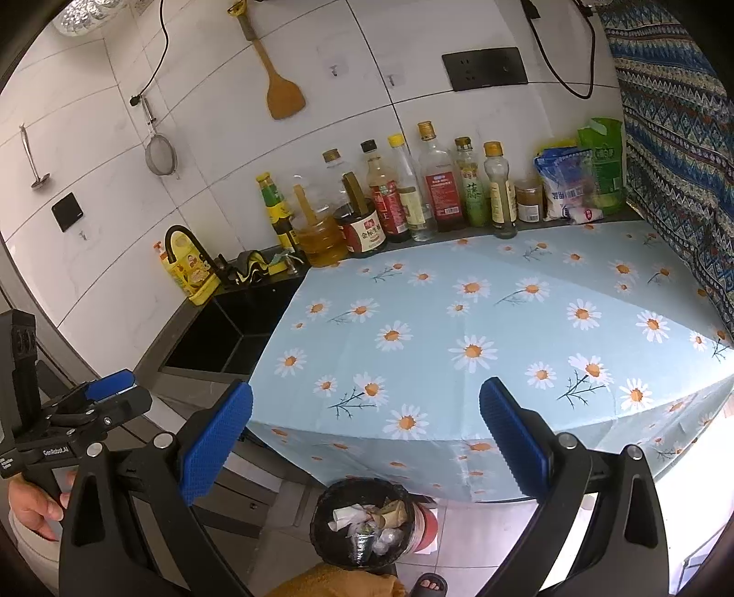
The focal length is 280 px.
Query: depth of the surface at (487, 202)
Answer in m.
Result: 0.556
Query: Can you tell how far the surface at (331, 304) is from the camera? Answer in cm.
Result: 56.6
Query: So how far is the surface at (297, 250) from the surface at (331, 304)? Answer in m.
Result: 0.248
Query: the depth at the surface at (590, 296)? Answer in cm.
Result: 33.8
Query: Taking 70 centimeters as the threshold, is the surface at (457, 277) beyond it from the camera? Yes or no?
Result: no
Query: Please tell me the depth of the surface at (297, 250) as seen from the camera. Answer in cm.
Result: 73.2
